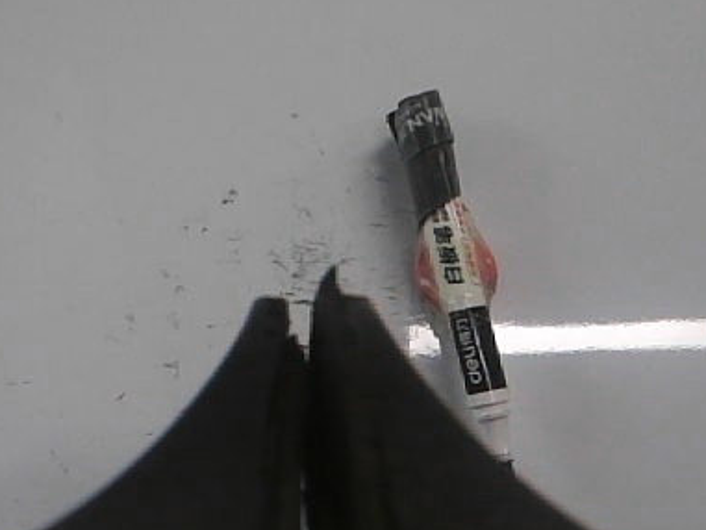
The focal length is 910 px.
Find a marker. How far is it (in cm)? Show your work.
Pixel: (456, 275)
Edges: (399, 102), (507, 427)
Span in pixels = sqrt((507 - 399)**2 + (427 - 102)**2) = 342 px
Physical span ~ 11.9 cm
Depth = focal length * physical span / span in pixels = 910 * 11.9 / 342 = 31.7 cm
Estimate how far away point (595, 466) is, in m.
0.32
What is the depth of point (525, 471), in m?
0.32
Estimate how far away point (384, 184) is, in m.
0.35
